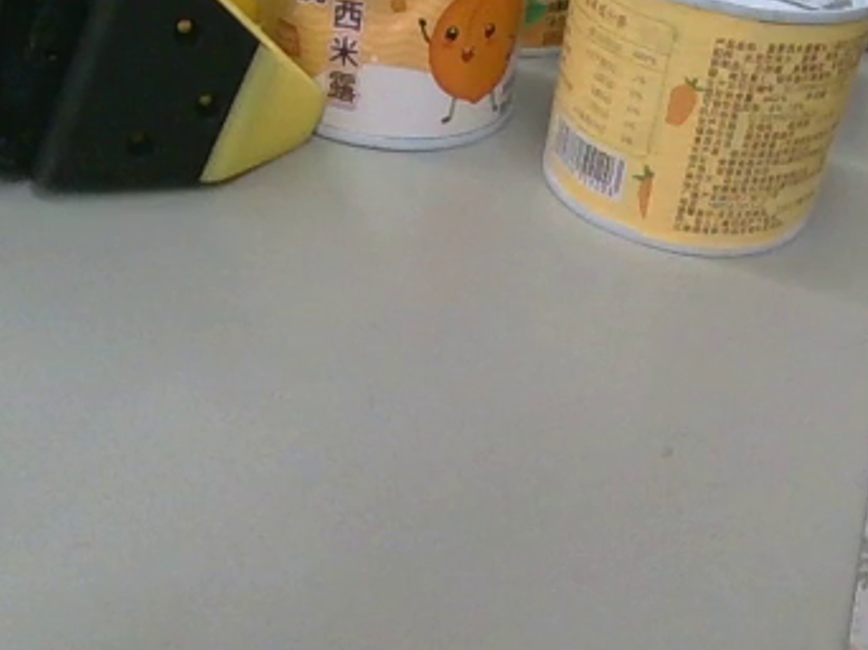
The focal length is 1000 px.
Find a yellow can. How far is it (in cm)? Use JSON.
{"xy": [719, 29], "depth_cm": 21.2}
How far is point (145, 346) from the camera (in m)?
0.19
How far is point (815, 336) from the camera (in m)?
0.23
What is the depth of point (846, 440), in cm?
19.8
